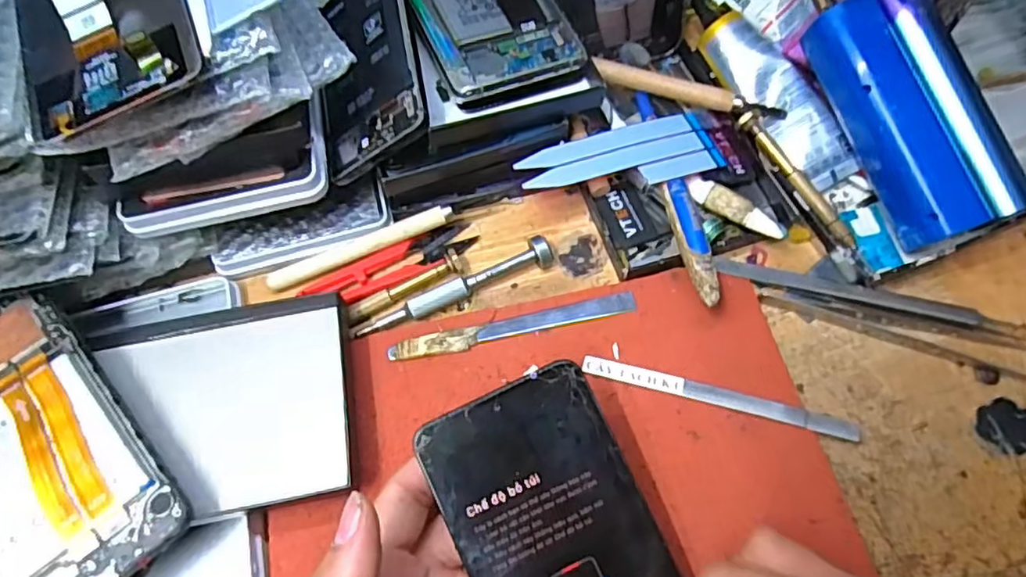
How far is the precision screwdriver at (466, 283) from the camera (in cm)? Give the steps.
Edge pixels: (352, 331), (553, 248)
Physical span across the view ≈ 11.5 cm
Apparent span = sqrt((553 - 352)^2 + (331 - 248)^2) = 217 px
Focal length ≈ 620 px
Depth = focal length * physical span / apparent span = 620 * 11.5 / 217 = 32.9 cm
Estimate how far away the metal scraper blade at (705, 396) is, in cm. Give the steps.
Edge pixels: (582, 361), (861, 433)
Physical span across the view ≈ 13.8 cm
Apparent span = sqrt((861 - 582)^2 + (433 - 361)^2) = 288 px
Depth = focal length * physical span / apparent span = 620 * 13.8 / 288 = 29.7 cm
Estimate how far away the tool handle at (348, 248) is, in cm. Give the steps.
Edge pixels: (266, 285), (453, 210)
Physical span across the view ≈ 10.9 cm
Apparent span = sqrt((453 - 266)^2 + (285 - 210)^2) = 201 px
Depth = focal length * physical span / apparent span = 620 * 10.9 / 201 = 33.6 cm
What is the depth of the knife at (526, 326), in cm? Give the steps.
Edge pixels: (386, 355), (635, 301)
Physical span across the view ≈ 13.0 cm
Apparent span = sqrt((635 - 386)^2 + (355 - 301)^2) = 255 px
Depth = focal length * physical span / apparent span = 620 * 13.0 / 255 = 31.6 cm
